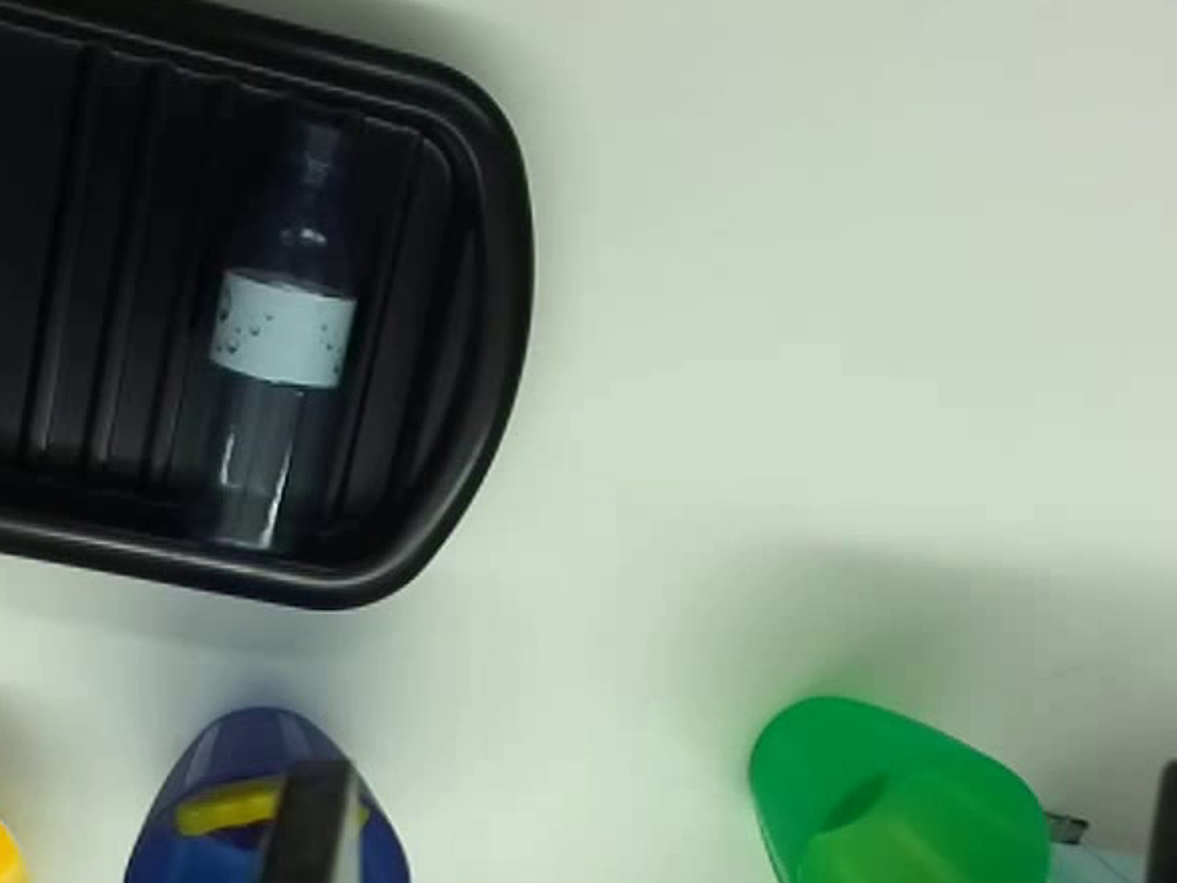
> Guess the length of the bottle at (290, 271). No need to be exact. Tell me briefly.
Maybe 119 mm.
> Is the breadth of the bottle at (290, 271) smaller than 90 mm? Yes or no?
Yes.
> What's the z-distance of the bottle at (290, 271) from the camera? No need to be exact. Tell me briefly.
About 391 mm from the camera.
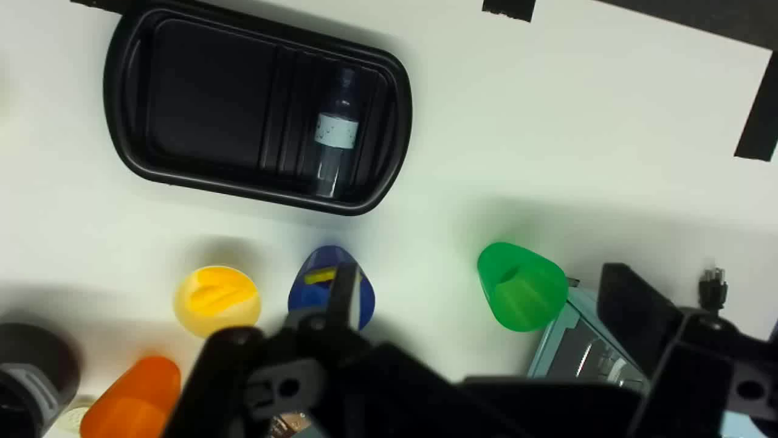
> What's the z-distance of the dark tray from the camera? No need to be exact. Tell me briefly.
About 397 mm from the camera.
